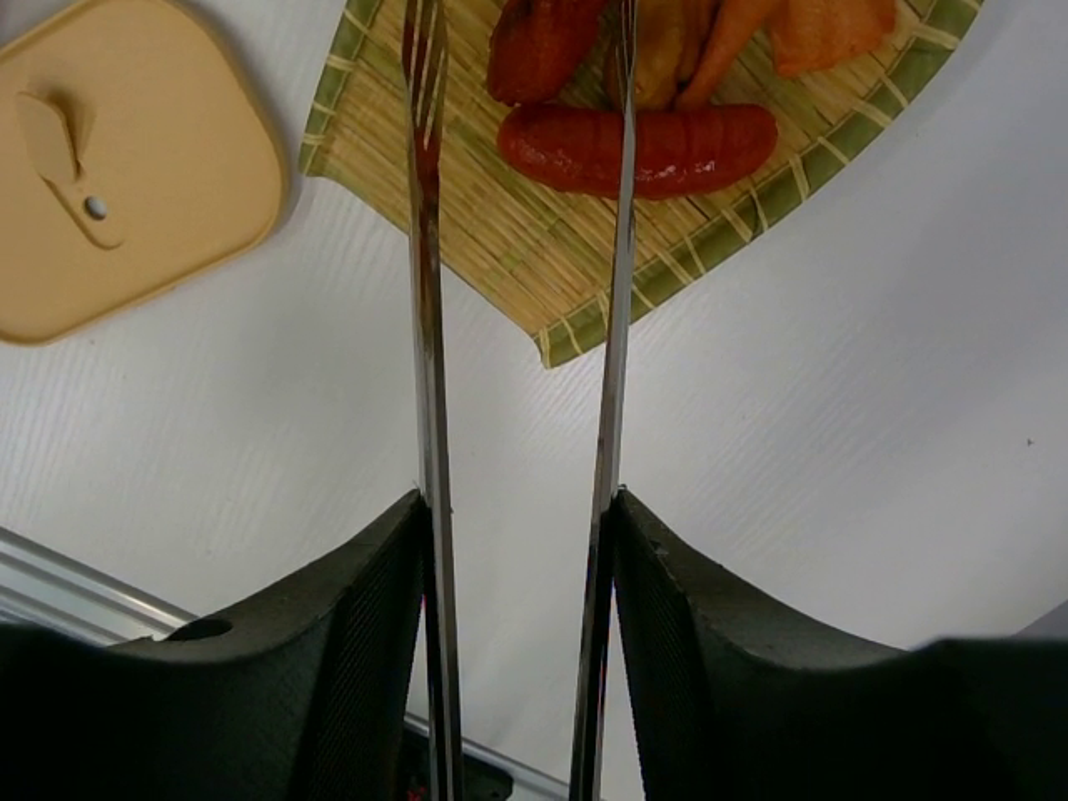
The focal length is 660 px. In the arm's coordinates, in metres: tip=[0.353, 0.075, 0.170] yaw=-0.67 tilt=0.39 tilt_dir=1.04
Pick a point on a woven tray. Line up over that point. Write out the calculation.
Woven tray: pixel (531, 246)
Where the gripper would land: (540, 306)
Gap right in the image ~ -0.004 m
Gap up in the image ~ 0.024 m
Image right, in the arm's axes = (cos(yaw), sin(yaw)) = (cos(-0.67), sin(-0.67)) = (0.784, -0.621)
Image up, in the arm's axes = (-sin(yaw), cos(yaw)) = (0.621, 0.784)
Move = gap right * image right + gap up * image up = -0.004 * (0.784, -0.621) + 0.024 * (0.621, 0.784) = (0.012, 0.021) m
Goal = tip + move = (0.353, 0.075) + (0.012, 0.021) = (0.365, 0.096) m
Length of the move = sqrt(0.012**2 + 0.021**2) = 0.024 m
Lined up before moving (within 0.02 m)? 0.024 >= 0.02, so no
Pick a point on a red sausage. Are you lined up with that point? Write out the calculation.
Red sausage: pixel (698, 151)
Where the gripper would land: (540, 306)
Gap right in the image ~ 0.053 m
Gap up in the image ~ 0.061 m
Image right, in the arm's axes = (cos(yaw), sin(yaw)) = (cos(-0.67), sin(-0.67)) = (0.784, -0.621)
Image up, in the arm's axes = (-sin(yaw), cos(yaw)) = (0.621, 0.784)
Move = gap right * image right + gap up * image up = 0.053 * (0.784, -0.621) + 0.061 * (0.621, 0.784) = (0.079, 0.015) m
Goal = tip + move = (0.353, 0.075) + (0.079, 0.015) = (0.432, 0.090) m
Length of the move = sqrt(0.079**2 + 0.015**2) = 0.080 m
Lined up (within 0.02 m)? 0.080 >= 0.02, so no
